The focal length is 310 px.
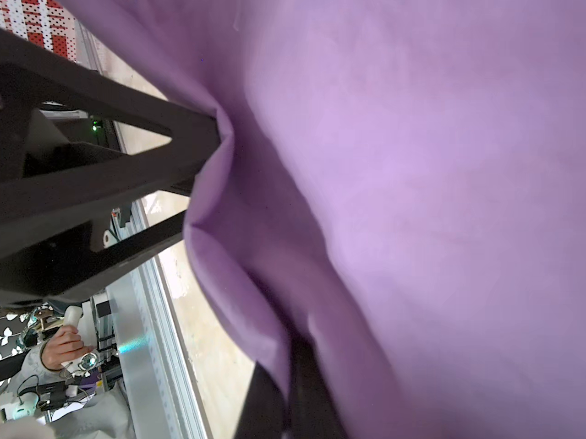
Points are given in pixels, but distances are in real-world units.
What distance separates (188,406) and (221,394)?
0.081 meters

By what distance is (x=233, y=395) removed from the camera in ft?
0.604

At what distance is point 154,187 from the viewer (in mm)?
95

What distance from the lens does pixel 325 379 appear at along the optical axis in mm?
77

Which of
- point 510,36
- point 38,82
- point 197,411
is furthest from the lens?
point 197,411

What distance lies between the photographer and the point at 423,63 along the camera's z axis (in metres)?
0.049

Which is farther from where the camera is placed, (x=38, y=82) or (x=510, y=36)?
(x=38, y=82)

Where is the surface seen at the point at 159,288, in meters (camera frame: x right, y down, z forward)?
(-0.121, 0.057, 0.278)

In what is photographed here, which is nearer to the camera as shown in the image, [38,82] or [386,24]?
[386,24]

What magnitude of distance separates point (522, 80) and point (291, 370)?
72 mm

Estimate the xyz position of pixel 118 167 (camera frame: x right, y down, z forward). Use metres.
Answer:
(-0.052, -0.015, 0.089)

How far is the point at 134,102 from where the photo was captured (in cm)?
9.3

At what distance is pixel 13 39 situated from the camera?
0.083 meters

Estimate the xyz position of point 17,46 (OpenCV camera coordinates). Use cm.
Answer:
(-8.1, -4.7, 8.3)

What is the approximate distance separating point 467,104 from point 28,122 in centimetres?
11.4

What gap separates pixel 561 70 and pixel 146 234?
0.141 meters

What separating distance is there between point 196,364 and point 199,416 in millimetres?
41

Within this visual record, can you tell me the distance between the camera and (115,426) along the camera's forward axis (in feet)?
2.999

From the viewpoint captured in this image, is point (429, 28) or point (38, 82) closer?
point (429, 28)

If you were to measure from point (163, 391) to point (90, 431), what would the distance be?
839 mm

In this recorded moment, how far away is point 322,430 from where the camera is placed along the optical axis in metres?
0.066

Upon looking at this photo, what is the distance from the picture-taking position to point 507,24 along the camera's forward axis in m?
0.045

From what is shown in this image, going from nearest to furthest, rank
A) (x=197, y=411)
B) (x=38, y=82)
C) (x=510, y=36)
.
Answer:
(x=510, y=36), (x=38, y=82), (x=197, y=411)
